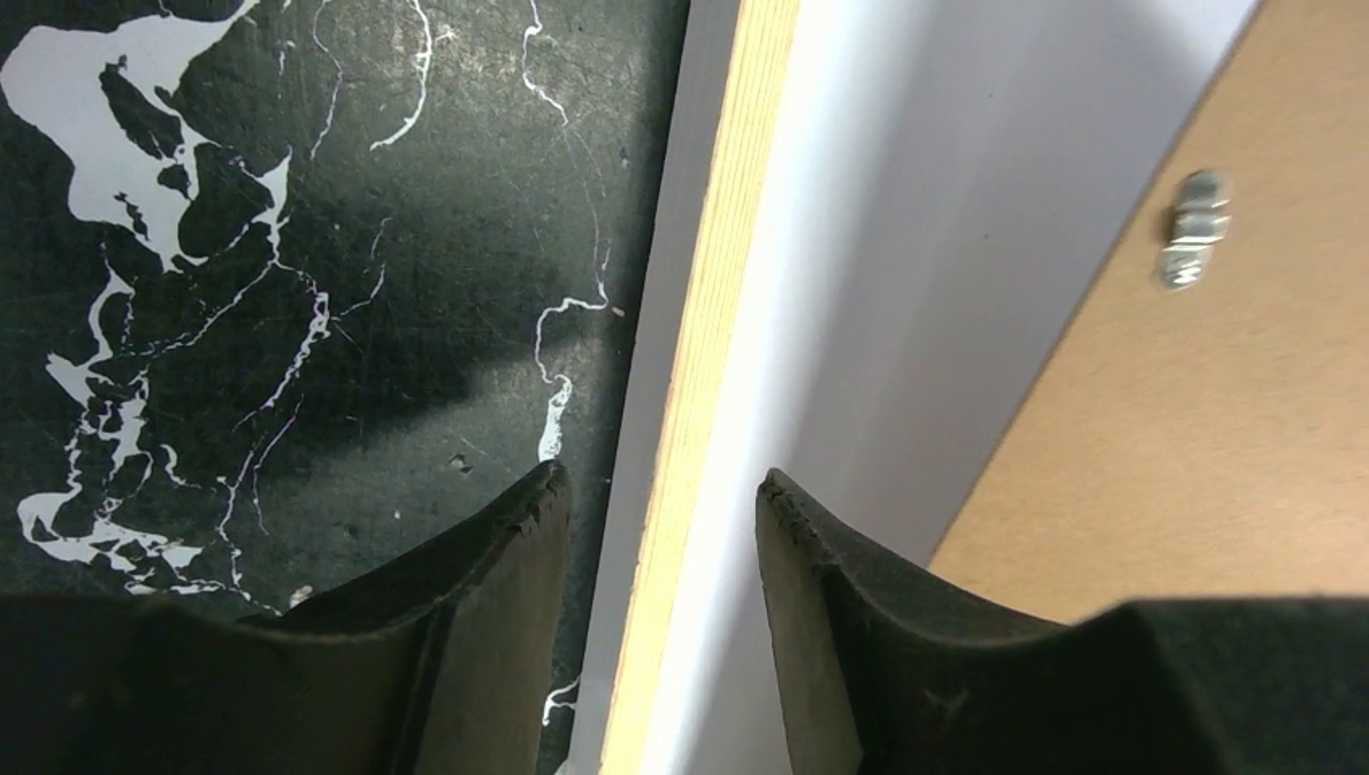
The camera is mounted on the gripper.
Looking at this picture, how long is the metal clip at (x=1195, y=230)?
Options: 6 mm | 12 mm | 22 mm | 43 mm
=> 22 mm
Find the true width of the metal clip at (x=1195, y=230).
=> 10 mm
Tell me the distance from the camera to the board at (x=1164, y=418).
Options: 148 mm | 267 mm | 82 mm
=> 148 mm
